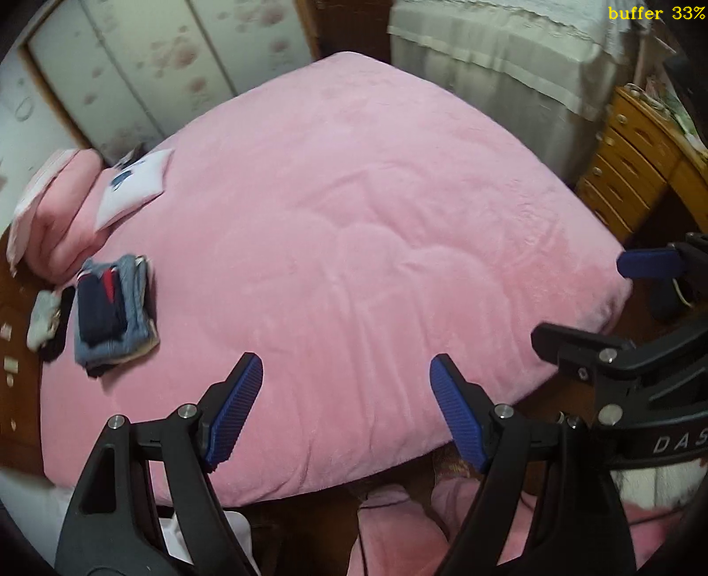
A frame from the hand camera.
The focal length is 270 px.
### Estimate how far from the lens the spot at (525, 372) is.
Somewhere near 15.6 in.

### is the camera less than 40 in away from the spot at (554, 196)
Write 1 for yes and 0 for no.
1

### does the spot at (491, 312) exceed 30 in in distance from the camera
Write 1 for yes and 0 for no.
0

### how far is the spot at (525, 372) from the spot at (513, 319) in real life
Somewhere around 4.1 in.

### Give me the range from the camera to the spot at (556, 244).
Roughly 17.6 in from the viewpoint.

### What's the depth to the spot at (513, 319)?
That's 17.0 in.

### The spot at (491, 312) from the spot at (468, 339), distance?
2.7 in

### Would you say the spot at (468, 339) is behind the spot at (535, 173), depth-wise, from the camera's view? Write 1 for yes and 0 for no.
0

